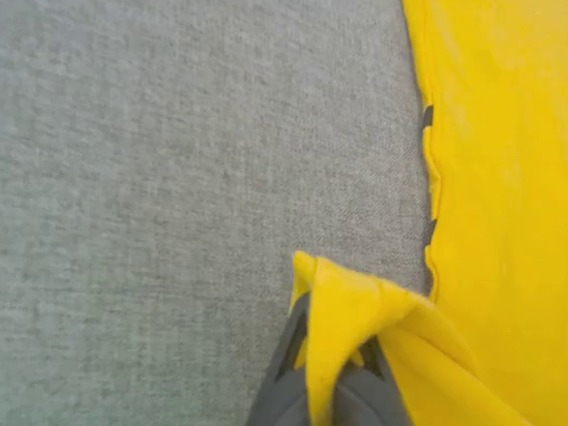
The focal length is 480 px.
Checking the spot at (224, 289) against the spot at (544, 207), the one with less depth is the spot at (224, 289).
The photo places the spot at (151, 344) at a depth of 10.4 centimetres.
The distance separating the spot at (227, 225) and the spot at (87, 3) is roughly 6.3 centimetres.
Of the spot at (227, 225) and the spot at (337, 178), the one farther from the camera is the spot at (337, 178).
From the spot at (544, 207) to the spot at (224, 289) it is 13.3 centimetres.
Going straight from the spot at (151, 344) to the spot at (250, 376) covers 2.3 centimetres.
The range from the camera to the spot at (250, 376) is 11.1 centimetres.
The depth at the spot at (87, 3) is 12.3 centimetres.
